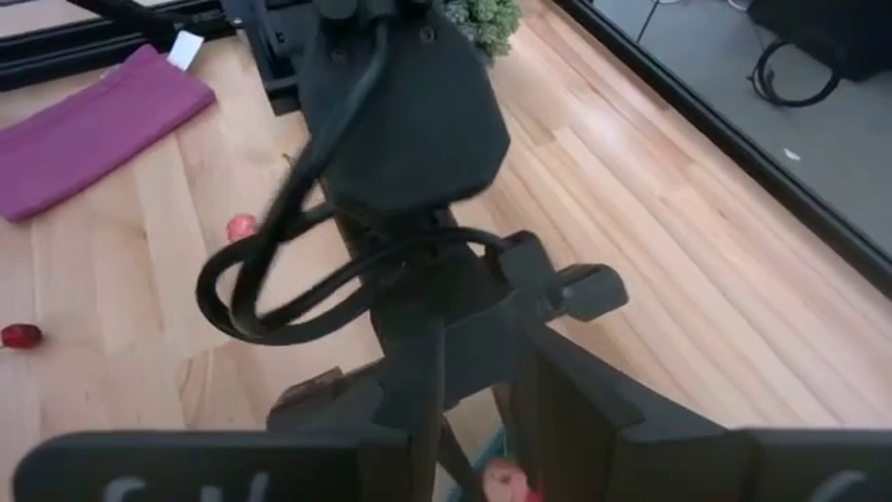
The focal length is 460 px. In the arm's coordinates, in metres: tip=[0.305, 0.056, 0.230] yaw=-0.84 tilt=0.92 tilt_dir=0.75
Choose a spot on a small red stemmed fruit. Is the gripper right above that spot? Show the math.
Small red stemmed fruit: pixel (20, 335)
Spot straight below the gripper: (468, 467)
Error right in the image ≈ -0.342 m
Error up in the image ≈ 0.086 m
Image right, in the arm's axes = (cos(yaw), sin(yaw)) = (cos(-0.84), sin(-0.84)) = (0.667, -0.745)
Image up, in the arm's axes = (-sin(yaw), cos(yaw)) = (0.745, 0.667)
Move = error right × image right + error up × image up = -0.342 × (0.667, -0.745) + 0.086 × (0.745, 0.667) = (-0.164, 0.312) m
New position = tip + move = (0.305, 0.056) + (-0.164, 0.312) = (0.141, 0.368) m
Distance to move = √((-0.164)² + 0.312²) = 0.352 m
Lined up (within 0.02 m)? 0.352 ≥ 0.02, so no
